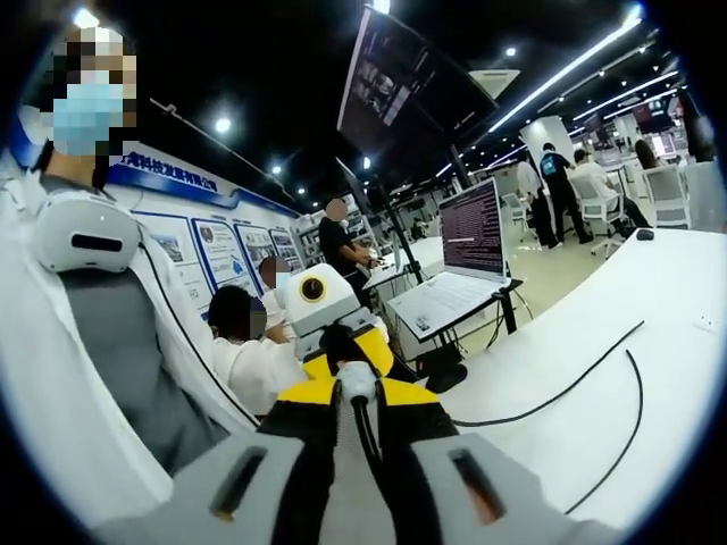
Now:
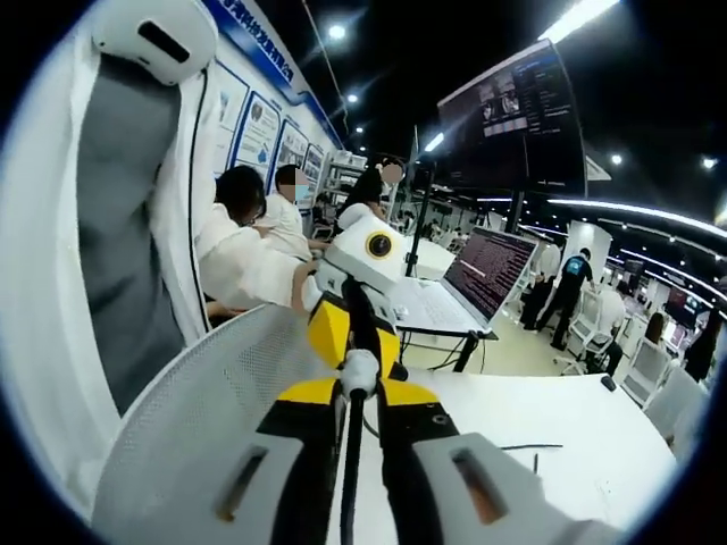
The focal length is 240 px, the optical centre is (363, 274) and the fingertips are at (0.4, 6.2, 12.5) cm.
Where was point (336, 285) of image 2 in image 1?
[314, 344]
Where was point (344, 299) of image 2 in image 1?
[321, 347]
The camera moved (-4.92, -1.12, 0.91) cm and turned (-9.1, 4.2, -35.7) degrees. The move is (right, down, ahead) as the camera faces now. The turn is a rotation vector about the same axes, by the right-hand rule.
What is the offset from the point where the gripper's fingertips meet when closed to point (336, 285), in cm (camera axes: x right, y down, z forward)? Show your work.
Match in image 1: (314, 344)
Lens distortion: too large to triangulate
Estimated depth ≈ 20.9 cm
Right of the camera = (x − centre x) × depth / focal length = (336 − 363) × 20.9 / 240 = -2.4 cm
Down from the camera = (y − centre y) × depth / focal length = (285 − 274) × 20.9 / 240 = 1.0 cm
Offset = (right, down, depth) − fingertips = (-2.4, 1.0, 20.9) − (0.4, 6.2, 12.5) = (-2.8, -5.2, 8.4) cm
Is that point where the fingertips would close? no
